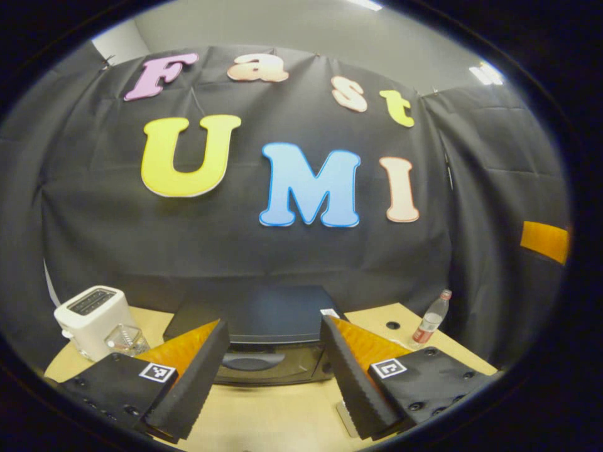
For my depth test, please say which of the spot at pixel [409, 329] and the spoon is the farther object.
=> The camera can't see the spoon from here.
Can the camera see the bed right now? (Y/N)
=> N
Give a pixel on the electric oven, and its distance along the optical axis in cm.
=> [268, 342], 27.7 centimeters
